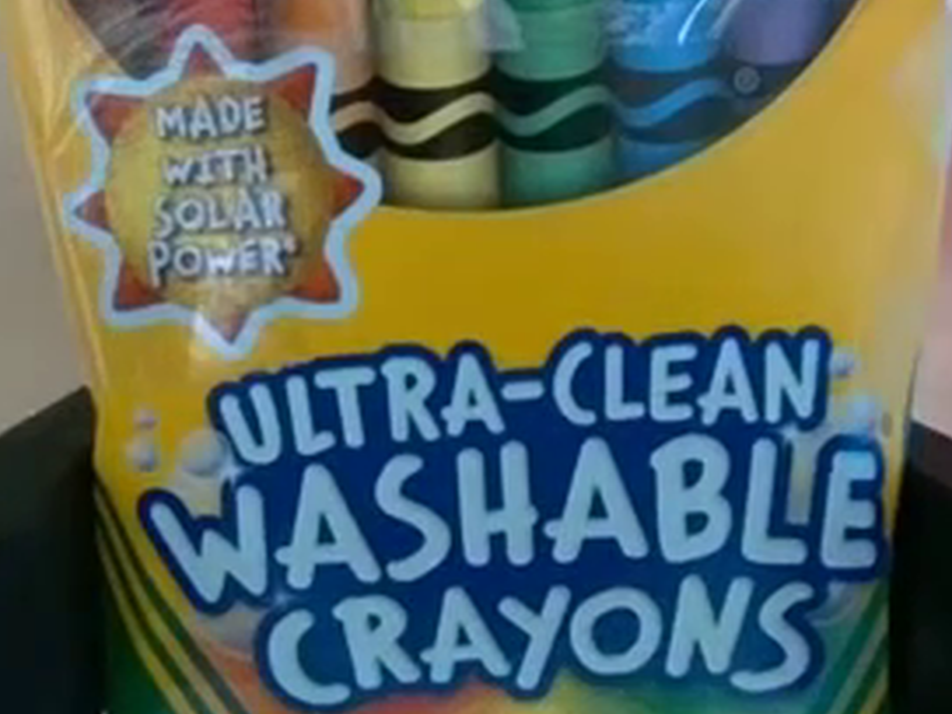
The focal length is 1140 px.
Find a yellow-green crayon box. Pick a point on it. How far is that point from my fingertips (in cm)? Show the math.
Where the fingertips would meet: at (486, 443), depth ≈ 11.0 cm
Yellow-green crayon box: at (498, 428), depth ≈ 8.1 cm
Ahead = object depth − fingertip depth = 8.1 − 11.0 = -2.9 cm
Right of the fingertips ≈ -0.2 cm
Down from the fingertips ≈ -0.6 cm
Distance = √(ahead² + right² + down²) = √((-2.9)² + (-0.2)² + (-0.6)²) = 3.0 cm
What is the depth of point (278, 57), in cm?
7.8
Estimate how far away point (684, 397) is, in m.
0.08
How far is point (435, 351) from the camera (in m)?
0.08
